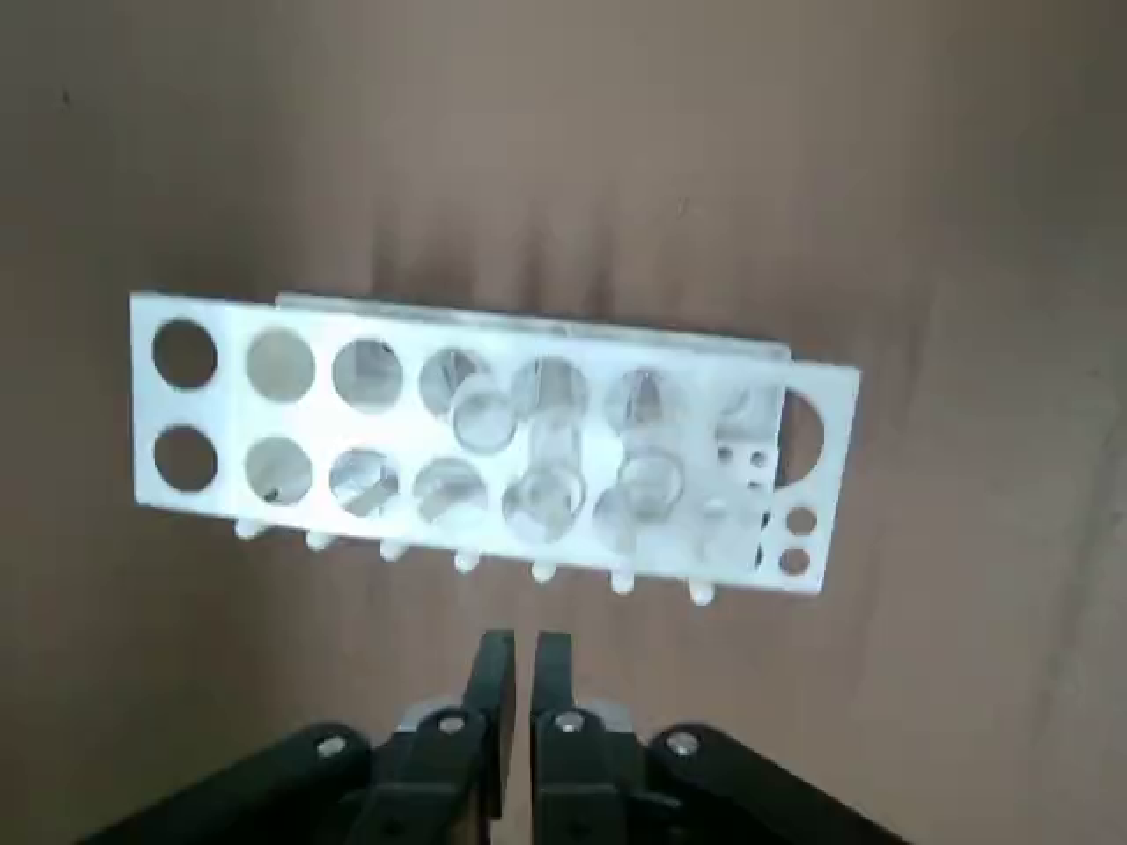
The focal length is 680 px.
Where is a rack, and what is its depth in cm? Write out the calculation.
Position in the image: (412, 433)
Endpoints: (133, 410), (839, 483)
Size in the image = sqrt((839 - 133)^2 + (483 - 410)^2) = 710 px
Actual size ≈ 21.8 cm
Distance from the camera = focal length * actual size / size in the image = 680 * 21.8 / 710 = 20.9 cm
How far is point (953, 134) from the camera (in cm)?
26.2
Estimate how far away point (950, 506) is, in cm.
28.9
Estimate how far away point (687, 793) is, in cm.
9.6
